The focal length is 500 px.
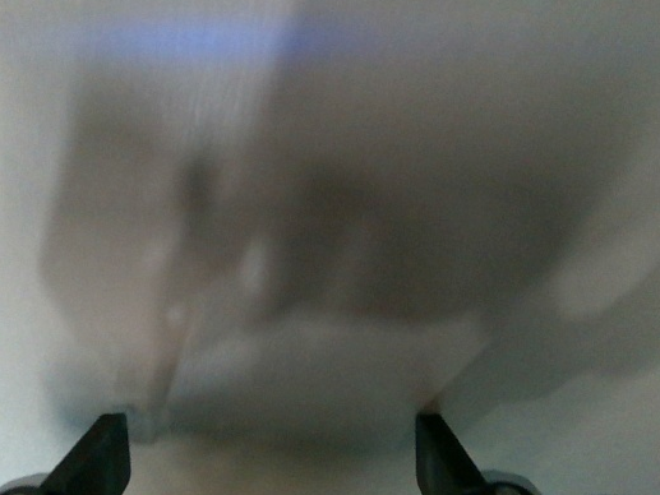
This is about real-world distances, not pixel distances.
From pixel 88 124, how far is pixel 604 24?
3.83 inches

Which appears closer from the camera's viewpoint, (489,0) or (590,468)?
(489,0)

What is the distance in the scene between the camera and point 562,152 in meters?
0.097

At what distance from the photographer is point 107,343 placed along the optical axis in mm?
131

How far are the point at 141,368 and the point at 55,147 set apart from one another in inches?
2.60

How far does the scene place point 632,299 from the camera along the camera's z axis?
0.389 ft

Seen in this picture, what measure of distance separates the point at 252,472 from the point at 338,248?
9.2 cm

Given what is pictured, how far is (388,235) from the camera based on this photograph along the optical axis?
0.111m

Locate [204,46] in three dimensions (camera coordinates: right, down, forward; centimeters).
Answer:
(-2.3, -3.7, 8.9)

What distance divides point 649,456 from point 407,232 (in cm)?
10.4

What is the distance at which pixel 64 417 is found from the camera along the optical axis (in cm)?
15.0

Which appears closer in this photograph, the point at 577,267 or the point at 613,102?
the point at 613,102

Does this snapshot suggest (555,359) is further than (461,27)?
Yes

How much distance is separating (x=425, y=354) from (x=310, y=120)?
0.068 metres

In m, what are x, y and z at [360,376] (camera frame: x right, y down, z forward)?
(0.008, 0.035, 0.133)

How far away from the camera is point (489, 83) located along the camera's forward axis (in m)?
0.090

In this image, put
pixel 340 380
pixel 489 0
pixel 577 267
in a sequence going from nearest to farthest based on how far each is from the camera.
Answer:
pixel 489 0, pixel 577 267, pixel 340 380

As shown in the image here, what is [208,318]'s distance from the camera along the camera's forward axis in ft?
0.409

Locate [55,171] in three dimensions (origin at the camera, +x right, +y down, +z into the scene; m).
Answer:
(-0.059, -0.016, 0.103)

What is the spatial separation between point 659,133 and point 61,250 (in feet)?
0.427

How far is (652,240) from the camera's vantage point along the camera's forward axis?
0.360ft

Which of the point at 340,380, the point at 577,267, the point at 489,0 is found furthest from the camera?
the point at 340,380

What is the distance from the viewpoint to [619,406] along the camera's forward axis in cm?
13.6
